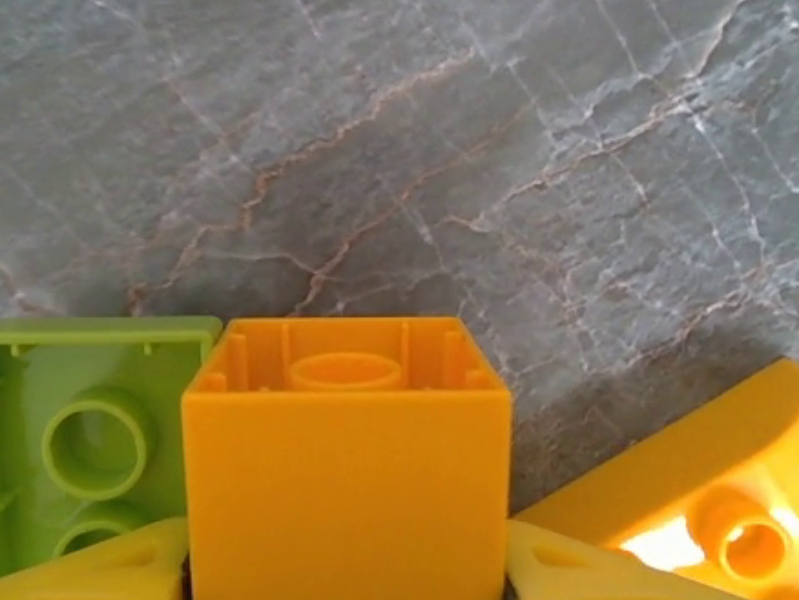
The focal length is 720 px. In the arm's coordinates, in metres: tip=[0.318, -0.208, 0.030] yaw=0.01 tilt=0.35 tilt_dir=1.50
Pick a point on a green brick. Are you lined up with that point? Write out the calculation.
Green brick: pixel (70, 402)
Spot straight below the gripper: (343, 555)
Error right in the image ≈ -0.038 m
Error up in the image ≈ 0.019 m
Image right, in the arm's axes = (cos(yaw), sin(yaw)) = (cos(0.01), sin(0.01)) = (1.000, 0.010)
Image up, in the arm's axes = (-sin(yaw), cos(yaw)) = (-0.010, 1.000)
Move = error right × image right + error up × image up = -0.038 × (1.000, 0.010) + 0.019 × (-0.010, 1.000) = (-0.038, 0.019) m
New position = tip + move = (0.318, -0.208) + (-0.038, 0.019) = (0.280, -0.189) m
Length of the move = √((-0.038)² + 0.019²) = 0.042 m
Lined up (within 0.02 m)? 0.042 ≥ 0.02, so no
